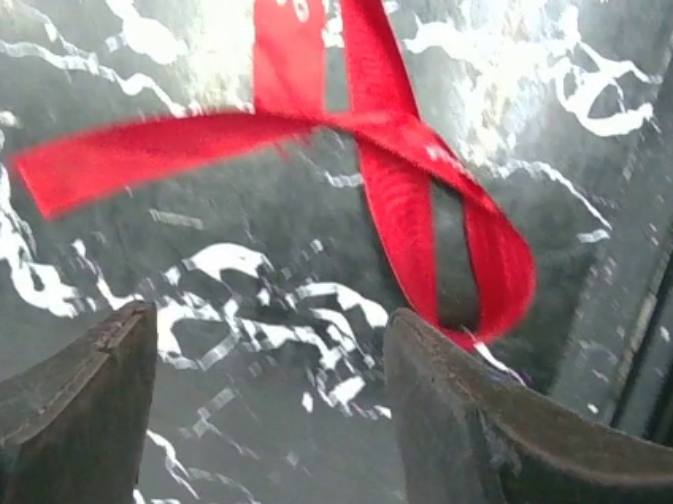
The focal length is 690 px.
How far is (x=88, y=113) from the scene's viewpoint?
0.253 metres

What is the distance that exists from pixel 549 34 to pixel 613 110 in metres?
0.036

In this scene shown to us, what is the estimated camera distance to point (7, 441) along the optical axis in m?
0.073

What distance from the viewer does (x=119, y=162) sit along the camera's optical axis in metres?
0.257

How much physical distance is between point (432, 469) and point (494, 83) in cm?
18.0

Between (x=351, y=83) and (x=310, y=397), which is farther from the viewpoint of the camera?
(x=310, y=397)

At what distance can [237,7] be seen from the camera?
9.76 inches

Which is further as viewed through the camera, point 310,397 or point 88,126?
point 310,397

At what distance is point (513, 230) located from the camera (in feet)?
0.866

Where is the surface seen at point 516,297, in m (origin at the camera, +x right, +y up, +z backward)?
(0.068, -0.017, -0.268)

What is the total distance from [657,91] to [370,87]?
0.104 metres

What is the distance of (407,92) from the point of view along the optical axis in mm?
254

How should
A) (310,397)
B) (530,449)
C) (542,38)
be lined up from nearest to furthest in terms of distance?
(530,449), (542,38), (310,397)

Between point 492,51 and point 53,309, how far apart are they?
196 millimetres

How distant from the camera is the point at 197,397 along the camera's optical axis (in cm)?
27.4

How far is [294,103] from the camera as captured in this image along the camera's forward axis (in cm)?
25.4

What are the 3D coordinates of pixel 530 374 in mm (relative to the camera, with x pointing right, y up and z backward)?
(75, -48, -275)

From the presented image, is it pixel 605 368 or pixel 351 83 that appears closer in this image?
pixel 351 83

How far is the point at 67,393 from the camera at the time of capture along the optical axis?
9.0 cm

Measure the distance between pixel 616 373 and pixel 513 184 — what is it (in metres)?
0.087

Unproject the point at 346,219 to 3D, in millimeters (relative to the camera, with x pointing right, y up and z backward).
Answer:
(3, 12, -263)

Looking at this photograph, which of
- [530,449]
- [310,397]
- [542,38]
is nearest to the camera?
[530,449]

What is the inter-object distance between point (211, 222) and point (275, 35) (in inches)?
2.91
